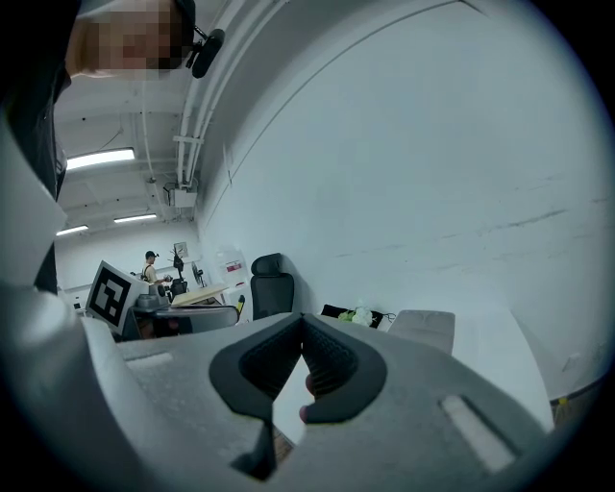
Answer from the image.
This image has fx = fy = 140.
<question>is the camera less than 80 inches away from the spot at (222,259)
Yes or no?</question>
<answer>Yes</answer>
<question>Report the point-to-point distance between the spot at (347,289) and the spot at (254,172). [inches]</question>
<answer>46.1</answer>
<question>What is the Euclidean distance between the spot at (282,240) and the spot at (237,189)? [inches]</question>
<answer>35.0</answer>
<question>Along the camera's optical axis, how much farther is the spot at (239,200) than the spot at (285,197)? [inches]</question>
<answer>19.8</answer>
<question>Let me check the distance from the spot at (239,200) to the spot at (222,259). [inches]</question>
<answer>26.6</answer>
<question>Tell me if the spot at (282,240) is farther away than the spot at (347,289). Yes or no?</question>
<answer>Yes</answer>
<question>Tell me how far into the scene the spot at (237,189) sits, measured from the camera. [inches]</question>
<answer>56.1</answer>
